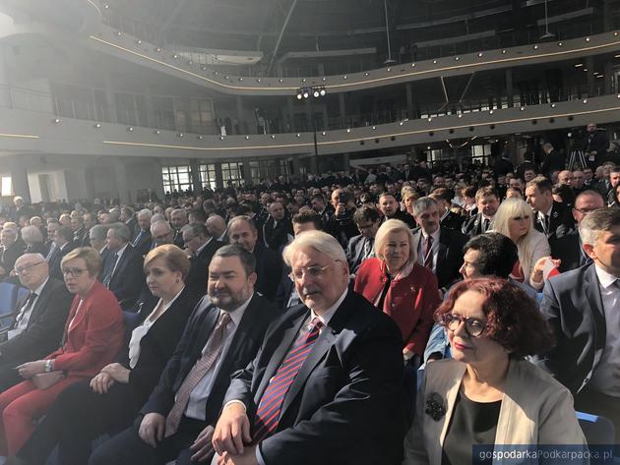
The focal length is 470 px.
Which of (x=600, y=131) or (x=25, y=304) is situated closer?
(x=25, y=304)

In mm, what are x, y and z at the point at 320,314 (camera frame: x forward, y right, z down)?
(2303, 51, 400)

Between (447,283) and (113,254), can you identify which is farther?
(113,254)

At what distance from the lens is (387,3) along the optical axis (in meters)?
36.0

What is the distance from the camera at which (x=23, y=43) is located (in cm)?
1675

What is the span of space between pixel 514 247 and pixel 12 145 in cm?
1642

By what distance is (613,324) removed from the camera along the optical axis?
2.35m

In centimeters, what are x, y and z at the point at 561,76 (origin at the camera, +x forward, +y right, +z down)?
(3400, 1818, -1131)

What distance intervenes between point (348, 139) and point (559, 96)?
13.8m

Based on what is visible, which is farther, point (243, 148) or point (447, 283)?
point (243, 148)

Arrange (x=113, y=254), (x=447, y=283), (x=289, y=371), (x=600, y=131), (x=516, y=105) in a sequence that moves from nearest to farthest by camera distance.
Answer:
1. (x=289, y=371)
2. (x=447, y=283)
3. (x=113, y=254)
4. (x=600, y=131)
5. (x=516, y=105)

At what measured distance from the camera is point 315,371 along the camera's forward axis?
6.86 feet

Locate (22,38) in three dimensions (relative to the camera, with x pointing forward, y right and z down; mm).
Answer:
(16250, -9945, -6698)

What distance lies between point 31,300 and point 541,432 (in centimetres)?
454

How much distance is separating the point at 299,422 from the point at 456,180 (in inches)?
551

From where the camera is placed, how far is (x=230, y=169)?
3531 centimetres

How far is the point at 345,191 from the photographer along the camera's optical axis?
7.84m

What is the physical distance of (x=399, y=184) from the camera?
51.5ft

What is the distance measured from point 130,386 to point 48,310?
1.49m

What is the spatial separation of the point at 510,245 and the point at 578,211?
5.81 feet

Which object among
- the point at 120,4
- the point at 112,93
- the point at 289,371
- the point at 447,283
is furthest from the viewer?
the point at 120,4

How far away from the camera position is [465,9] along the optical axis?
37125 millimetres

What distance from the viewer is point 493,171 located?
15.3 metres
